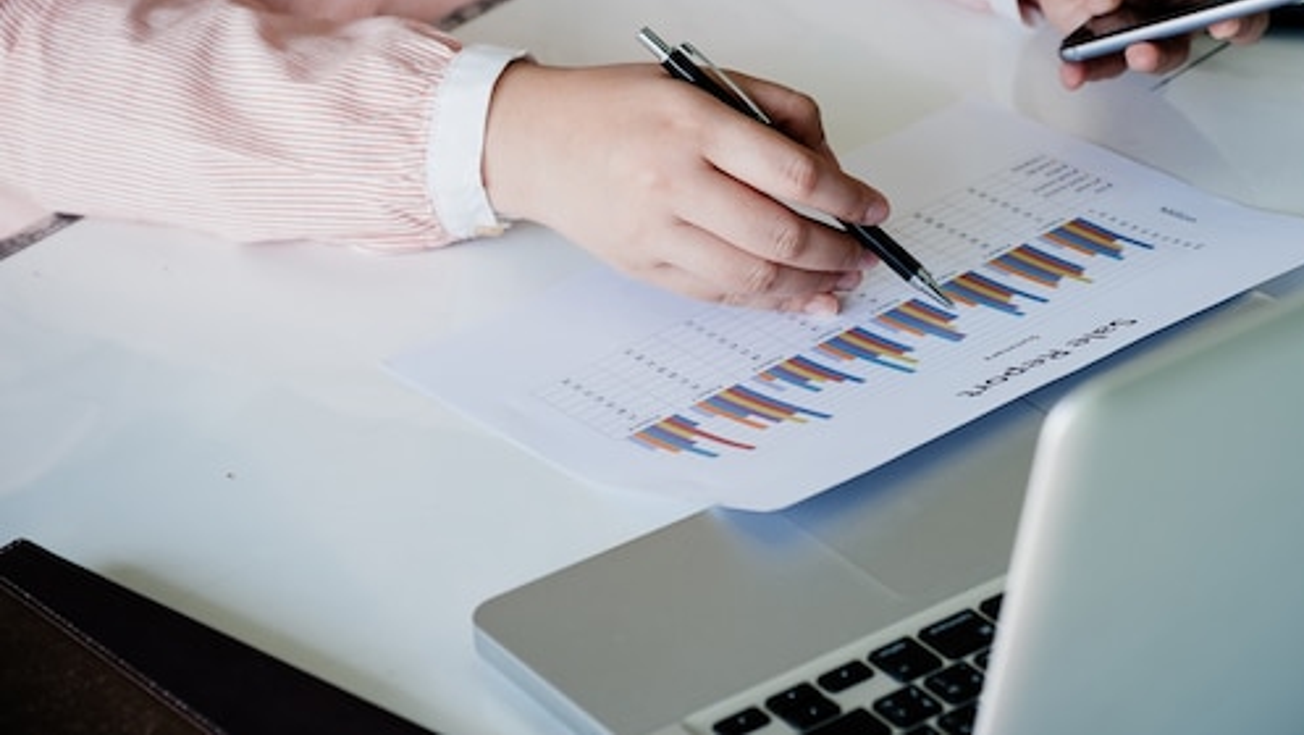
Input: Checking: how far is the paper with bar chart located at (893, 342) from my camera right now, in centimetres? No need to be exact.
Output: Somewhere near 104 centimetres.
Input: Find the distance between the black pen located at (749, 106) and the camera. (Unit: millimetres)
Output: Approximately 1069 millimetres.
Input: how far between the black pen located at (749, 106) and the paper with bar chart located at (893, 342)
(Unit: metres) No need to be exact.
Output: The distance is about 0.09 metres.
